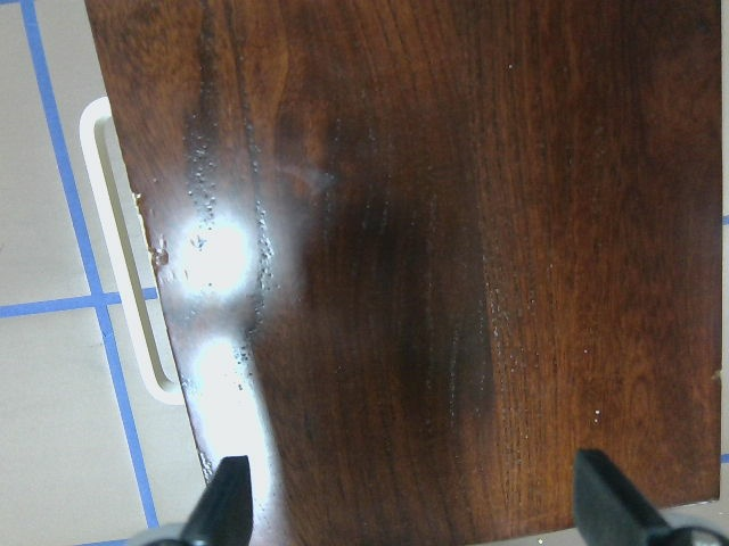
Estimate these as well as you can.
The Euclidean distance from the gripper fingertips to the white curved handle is 226 millimeters.
